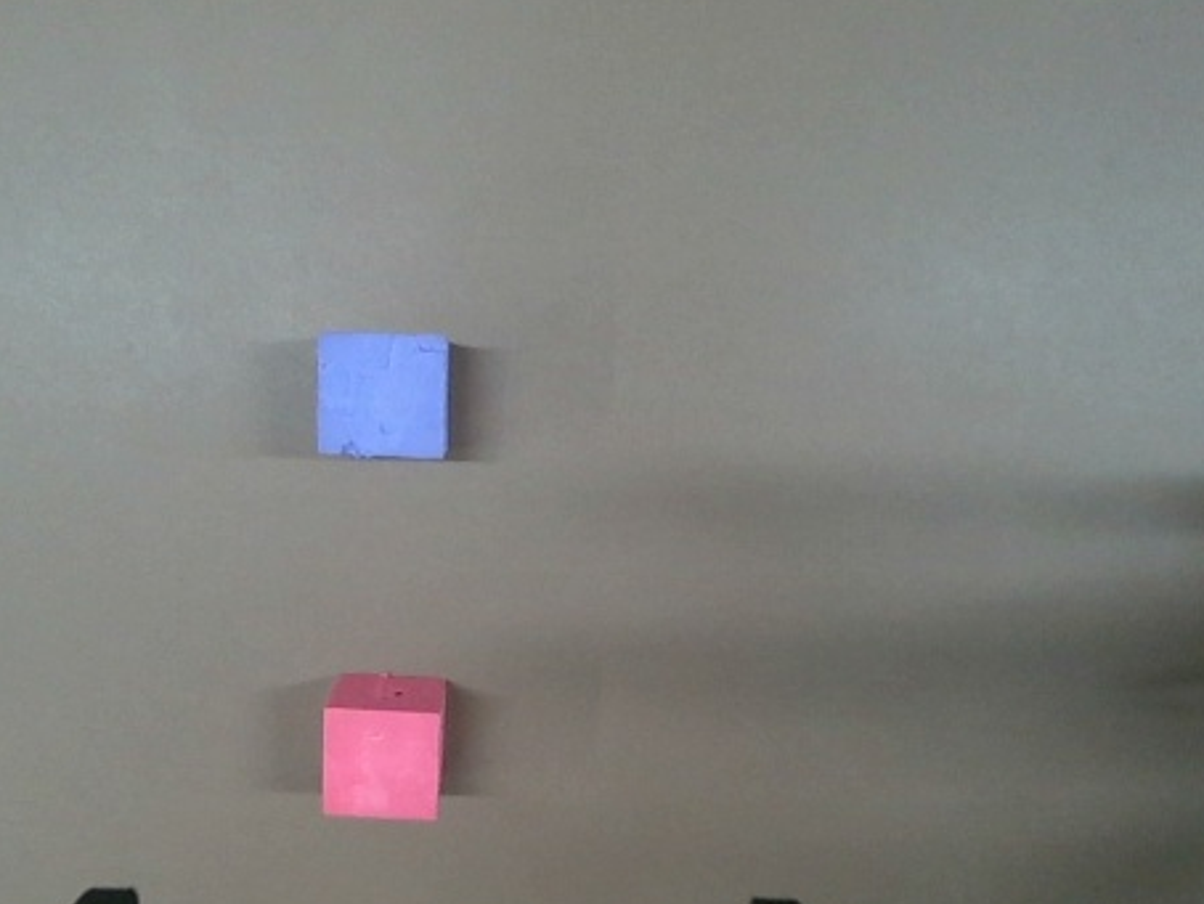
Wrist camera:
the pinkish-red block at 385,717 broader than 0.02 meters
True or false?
true

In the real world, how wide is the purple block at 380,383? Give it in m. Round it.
0.06 meters

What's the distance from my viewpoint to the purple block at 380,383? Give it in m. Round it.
0.50 meters

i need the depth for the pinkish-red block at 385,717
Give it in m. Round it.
0.53 meters

